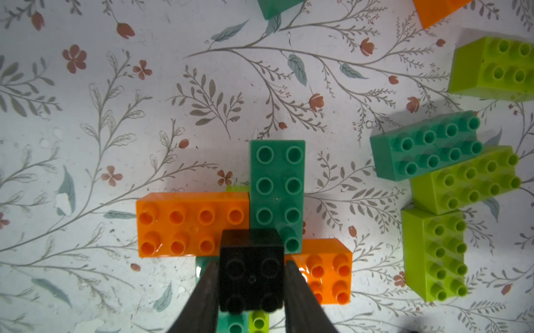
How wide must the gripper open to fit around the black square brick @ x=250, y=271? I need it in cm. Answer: About 3.0 cm.
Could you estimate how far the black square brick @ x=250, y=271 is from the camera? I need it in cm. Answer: Roughly 8.6 cm from the viewpoint.
